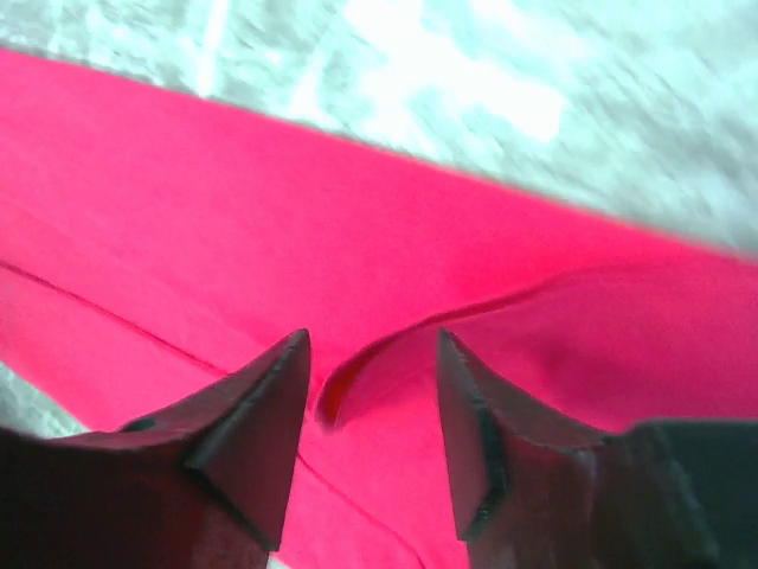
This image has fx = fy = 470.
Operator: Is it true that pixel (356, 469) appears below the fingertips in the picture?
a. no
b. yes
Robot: b
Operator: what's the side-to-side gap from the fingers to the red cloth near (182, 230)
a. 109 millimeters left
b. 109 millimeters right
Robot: a
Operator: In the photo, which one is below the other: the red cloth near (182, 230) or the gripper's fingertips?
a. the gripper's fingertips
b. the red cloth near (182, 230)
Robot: a
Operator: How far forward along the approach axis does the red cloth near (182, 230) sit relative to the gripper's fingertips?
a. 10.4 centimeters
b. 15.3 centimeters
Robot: a
